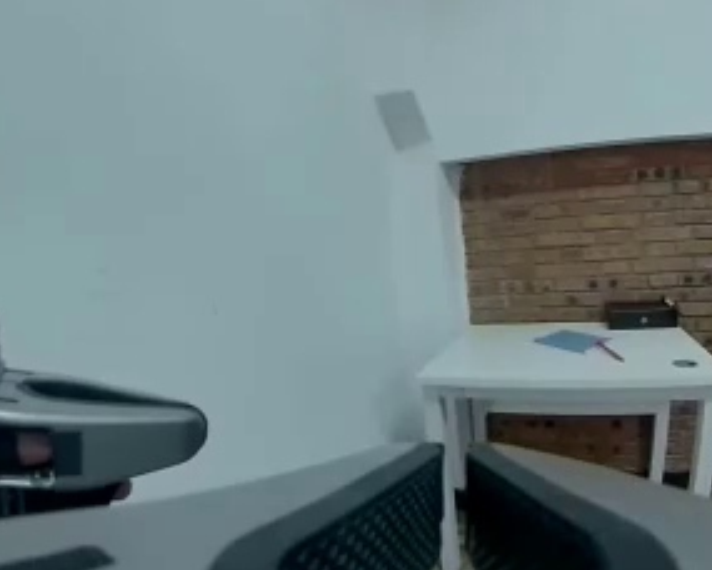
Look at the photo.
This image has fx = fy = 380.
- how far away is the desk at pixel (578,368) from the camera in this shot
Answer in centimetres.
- ~84.0 cm
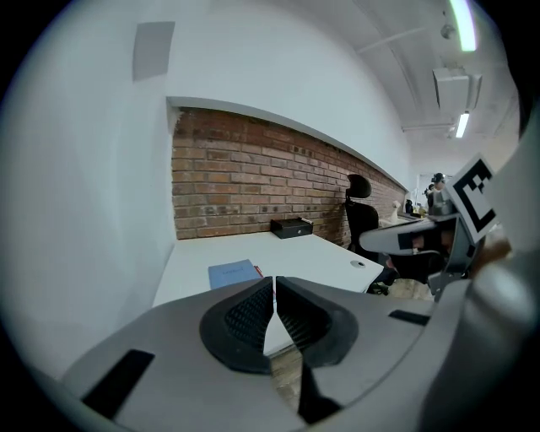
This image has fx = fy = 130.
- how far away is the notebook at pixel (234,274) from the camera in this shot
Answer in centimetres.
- ~37.5 cm
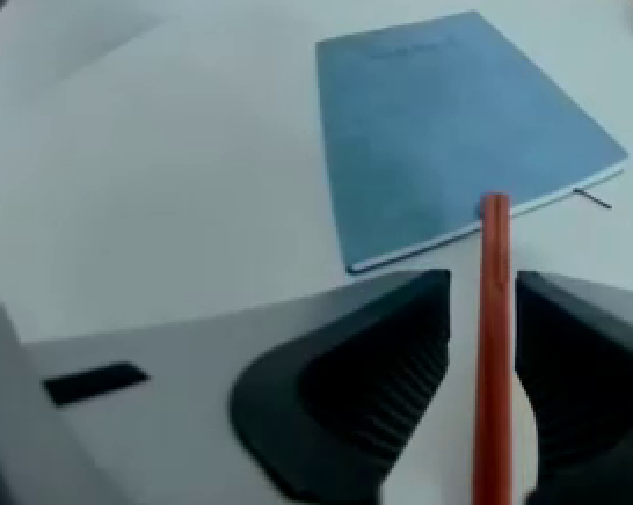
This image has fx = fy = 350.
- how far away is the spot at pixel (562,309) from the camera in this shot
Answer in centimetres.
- ~7.8 cm
